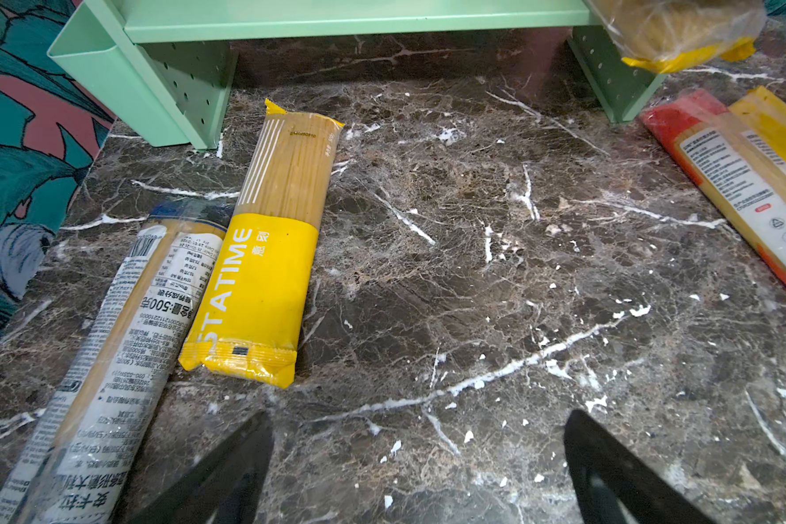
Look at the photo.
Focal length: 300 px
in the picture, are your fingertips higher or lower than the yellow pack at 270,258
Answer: lower
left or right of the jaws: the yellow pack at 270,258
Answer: left
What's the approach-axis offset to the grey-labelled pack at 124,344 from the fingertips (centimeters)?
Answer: 10.8 cm
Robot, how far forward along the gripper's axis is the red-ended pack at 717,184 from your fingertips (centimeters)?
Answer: 24.8 cm
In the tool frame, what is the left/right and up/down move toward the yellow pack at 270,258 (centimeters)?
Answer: 12.0 cm left, 2.7 cm down
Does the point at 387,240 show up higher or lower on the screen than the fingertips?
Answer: higher
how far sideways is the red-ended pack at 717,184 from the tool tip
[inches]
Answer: 12.7 in right
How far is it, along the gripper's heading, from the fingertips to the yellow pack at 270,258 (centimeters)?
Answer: 16.5 cm
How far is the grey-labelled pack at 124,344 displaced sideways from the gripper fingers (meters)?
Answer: 0.210 m left
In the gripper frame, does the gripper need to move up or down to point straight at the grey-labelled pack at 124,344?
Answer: down
